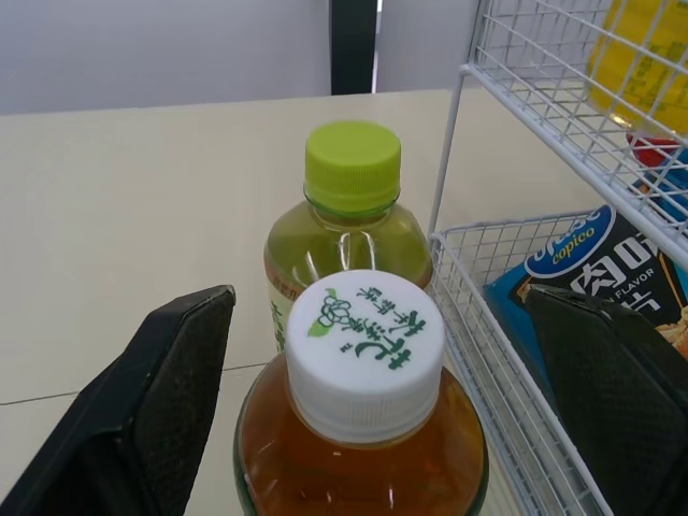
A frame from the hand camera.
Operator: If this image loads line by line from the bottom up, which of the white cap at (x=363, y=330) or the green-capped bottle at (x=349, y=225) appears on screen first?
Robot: the white cap
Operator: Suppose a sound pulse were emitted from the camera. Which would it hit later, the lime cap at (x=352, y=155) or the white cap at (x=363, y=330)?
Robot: the lime cap
